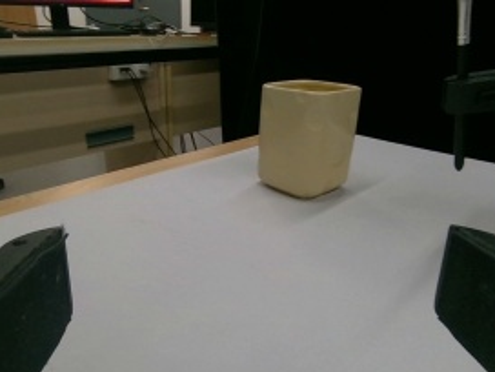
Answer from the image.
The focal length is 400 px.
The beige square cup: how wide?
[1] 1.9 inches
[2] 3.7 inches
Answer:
[2]
